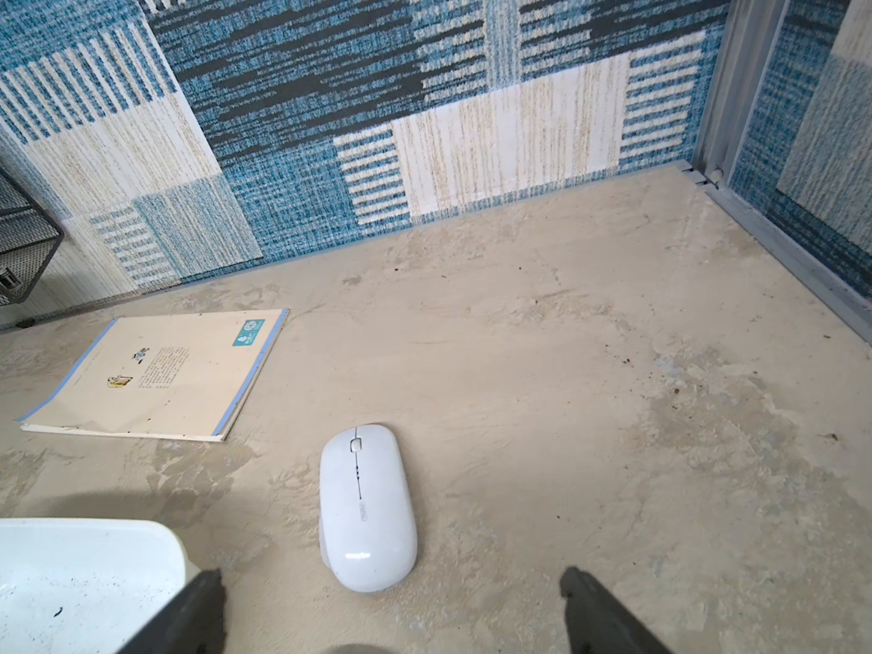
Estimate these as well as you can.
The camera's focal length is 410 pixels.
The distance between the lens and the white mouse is 26 cm.
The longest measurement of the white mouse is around 11 cm.
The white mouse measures 6 cm across.
